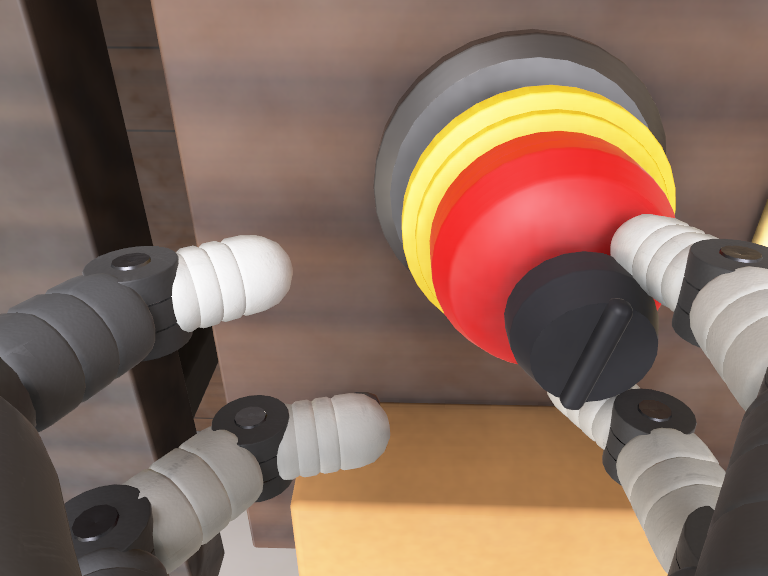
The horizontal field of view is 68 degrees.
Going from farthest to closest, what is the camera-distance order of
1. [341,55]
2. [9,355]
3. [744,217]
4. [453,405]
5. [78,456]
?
[78,456]
[453,405]
[744,217]
[341,55]
[9,355]

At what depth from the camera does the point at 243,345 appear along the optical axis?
0.811 feet

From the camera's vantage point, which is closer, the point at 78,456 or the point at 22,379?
the point at 22,379

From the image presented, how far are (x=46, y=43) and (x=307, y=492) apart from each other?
0.597 feet

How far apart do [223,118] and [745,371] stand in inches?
6.76

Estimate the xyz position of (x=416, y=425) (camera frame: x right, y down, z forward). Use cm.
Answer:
(1.4, 5.9, 24.6)

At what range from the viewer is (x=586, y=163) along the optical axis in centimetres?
13.2

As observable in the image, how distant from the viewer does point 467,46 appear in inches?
6.99

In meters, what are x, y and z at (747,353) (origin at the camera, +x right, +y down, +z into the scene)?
(0.052, 0.009, 0.082)

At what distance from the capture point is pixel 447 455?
0.761 ft

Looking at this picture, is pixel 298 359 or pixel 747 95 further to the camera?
pixel 298 359

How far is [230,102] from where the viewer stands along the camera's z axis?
0.193m

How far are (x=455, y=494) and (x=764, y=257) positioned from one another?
0.148 metres

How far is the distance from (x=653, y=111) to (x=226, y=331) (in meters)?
0.181

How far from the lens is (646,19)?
17.7 centimetres

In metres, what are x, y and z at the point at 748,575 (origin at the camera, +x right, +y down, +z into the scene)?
(0.030, 0.024, 0.048)

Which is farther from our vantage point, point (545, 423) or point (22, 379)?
point (545, 423)

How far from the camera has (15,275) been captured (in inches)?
9.13

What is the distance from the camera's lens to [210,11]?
179 millimetres

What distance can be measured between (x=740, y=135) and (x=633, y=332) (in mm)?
122

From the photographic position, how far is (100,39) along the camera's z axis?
0.226 m

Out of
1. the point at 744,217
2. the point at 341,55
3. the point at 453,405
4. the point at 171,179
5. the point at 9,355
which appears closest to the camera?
the point at 9,355

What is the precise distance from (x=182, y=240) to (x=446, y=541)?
94.5 cm
